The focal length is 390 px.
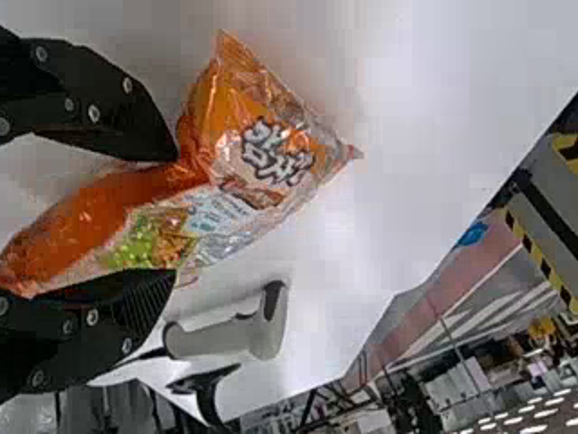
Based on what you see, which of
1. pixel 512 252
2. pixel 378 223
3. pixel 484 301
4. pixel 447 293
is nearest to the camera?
pixel 378 223

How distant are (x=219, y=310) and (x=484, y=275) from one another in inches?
166.06

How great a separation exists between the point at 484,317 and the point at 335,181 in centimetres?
717.6

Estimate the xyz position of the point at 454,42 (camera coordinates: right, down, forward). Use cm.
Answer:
(12.1, -12.8, 27.9)

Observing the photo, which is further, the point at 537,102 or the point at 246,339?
the point at 246,339

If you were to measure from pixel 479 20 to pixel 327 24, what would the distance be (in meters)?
0.12

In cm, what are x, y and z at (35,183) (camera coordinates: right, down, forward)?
(-17.0, -2.3, 26.8)

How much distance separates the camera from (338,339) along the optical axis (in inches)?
39.81

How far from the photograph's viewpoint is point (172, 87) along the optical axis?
0.24 meters

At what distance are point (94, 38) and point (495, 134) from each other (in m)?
0.37

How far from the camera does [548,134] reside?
2039mm

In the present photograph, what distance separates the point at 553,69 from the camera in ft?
1.12

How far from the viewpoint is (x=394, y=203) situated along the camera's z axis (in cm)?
45.1

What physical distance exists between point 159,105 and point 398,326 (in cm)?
500.5

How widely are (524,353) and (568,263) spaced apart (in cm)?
883.6

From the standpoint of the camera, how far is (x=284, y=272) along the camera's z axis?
0.51m

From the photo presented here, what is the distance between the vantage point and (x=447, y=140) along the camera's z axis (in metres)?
0.38

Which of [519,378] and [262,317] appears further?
[519,378]

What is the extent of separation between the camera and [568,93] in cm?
37.6

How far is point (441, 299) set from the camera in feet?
14.34

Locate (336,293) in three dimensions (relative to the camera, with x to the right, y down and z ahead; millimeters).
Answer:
(81, 129, 657)

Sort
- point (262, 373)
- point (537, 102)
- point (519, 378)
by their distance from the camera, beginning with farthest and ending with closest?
1. point (519, 378)
2. point (262, 373)
3. point (537, 102)

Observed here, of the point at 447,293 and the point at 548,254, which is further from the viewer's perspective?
the point at 447,293
